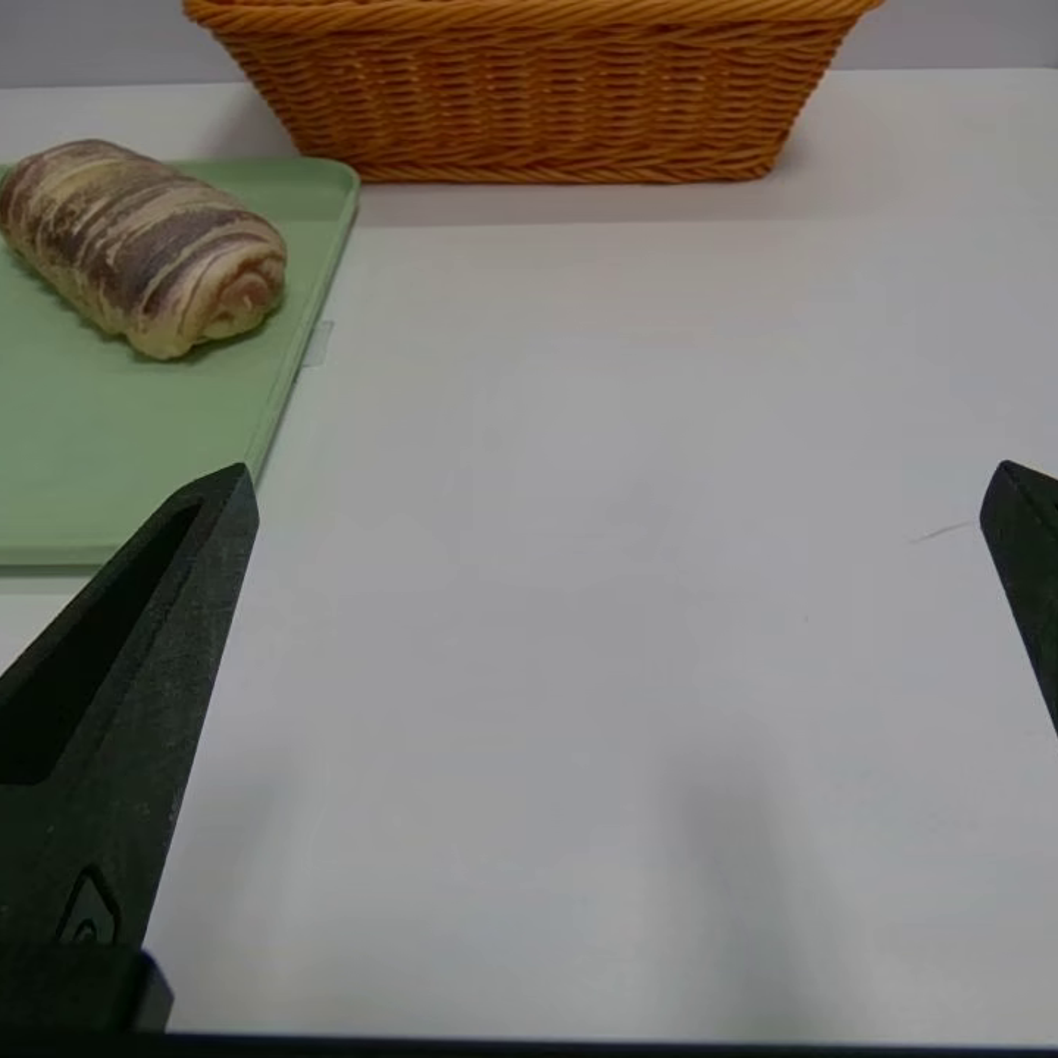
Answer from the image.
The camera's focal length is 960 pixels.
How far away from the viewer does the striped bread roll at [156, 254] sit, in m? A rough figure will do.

It's about 0.32 meters away.

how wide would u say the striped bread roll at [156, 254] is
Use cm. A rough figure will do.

Something like 6 centimeters.

